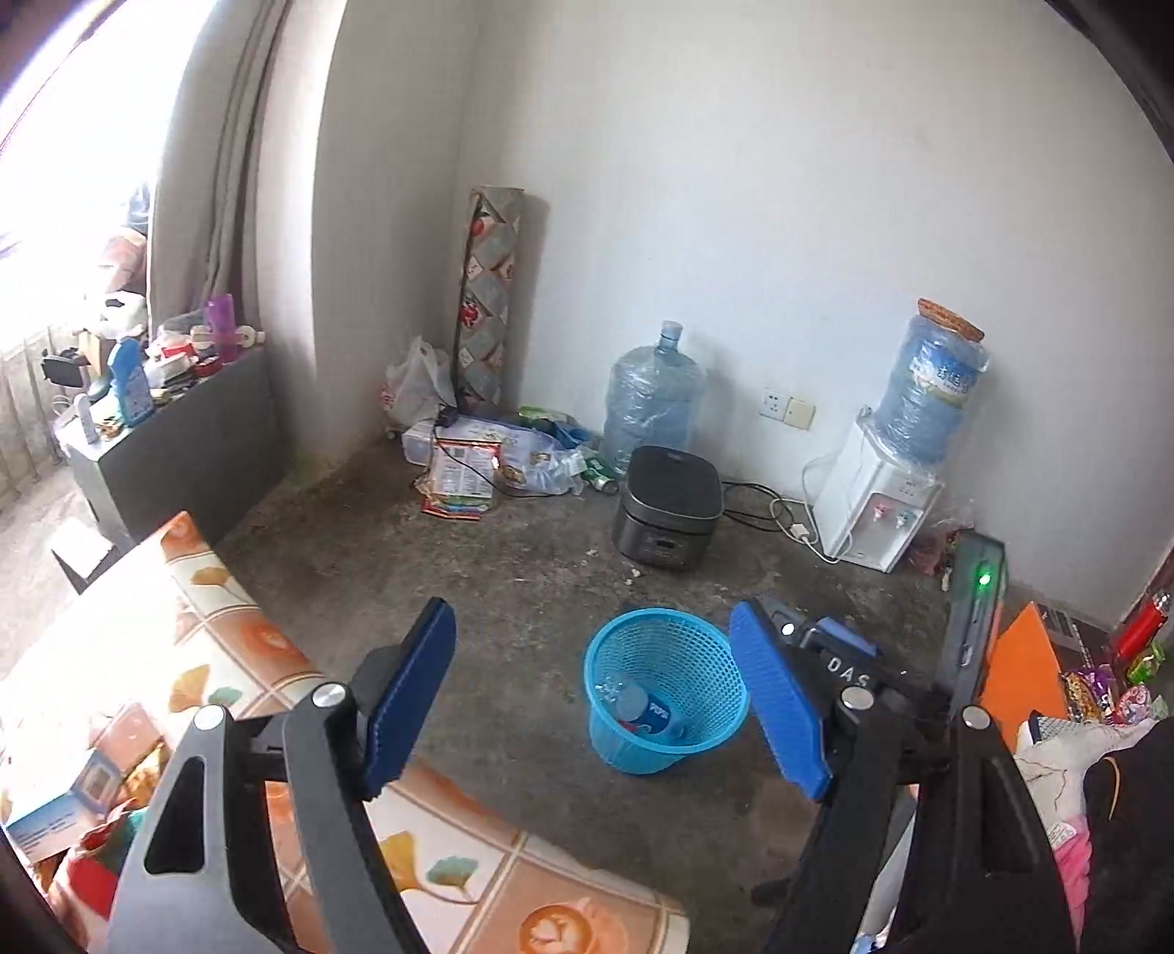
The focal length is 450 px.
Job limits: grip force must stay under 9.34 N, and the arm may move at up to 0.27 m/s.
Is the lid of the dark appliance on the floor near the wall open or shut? Shut
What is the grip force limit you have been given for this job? The grip force must stay under 9.34 N.
How wide does the dark rice cooker @ (668, 518) measure (m)? 0.229 m
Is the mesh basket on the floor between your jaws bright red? No, it's blue.
Camera-to-dark rice cooker @ (668, 518) range (m)? 0.973 m
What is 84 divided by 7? 12
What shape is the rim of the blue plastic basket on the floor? Round
